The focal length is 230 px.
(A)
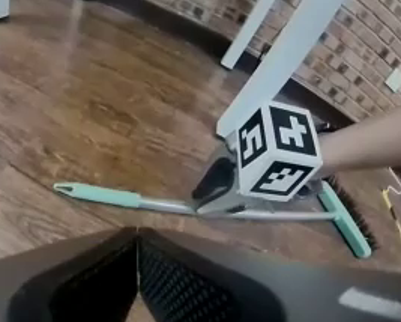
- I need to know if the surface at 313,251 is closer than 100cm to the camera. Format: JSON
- {"answer": true}
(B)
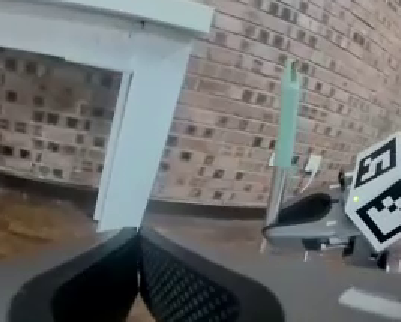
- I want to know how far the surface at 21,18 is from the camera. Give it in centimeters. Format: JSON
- {"answer_cm": 13.9}
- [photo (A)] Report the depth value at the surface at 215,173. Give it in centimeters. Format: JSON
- {"answer_cm": 35.9}
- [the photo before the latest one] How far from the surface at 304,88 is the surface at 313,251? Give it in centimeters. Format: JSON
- {"answer_cm": 81.1}
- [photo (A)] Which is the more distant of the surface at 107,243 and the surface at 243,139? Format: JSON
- {"answer": "surface at 243,139"}
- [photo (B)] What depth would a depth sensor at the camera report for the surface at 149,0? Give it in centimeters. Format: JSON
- {"answer_cm": 14.9}
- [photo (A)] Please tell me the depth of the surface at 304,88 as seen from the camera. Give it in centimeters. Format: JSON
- {"answer_cm": 105.0}
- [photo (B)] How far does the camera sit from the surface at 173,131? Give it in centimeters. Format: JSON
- {"answer_cm": 90.0}
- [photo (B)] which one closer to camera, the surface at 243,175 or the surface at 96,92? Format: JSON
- {"answer": "surface at 96,92"}
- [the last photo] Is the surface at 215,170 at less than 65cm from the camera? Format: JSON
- {"answer": false}
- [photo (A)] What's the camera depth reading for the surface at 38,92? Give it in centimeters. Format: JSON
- {"answer_cm": 34.3}
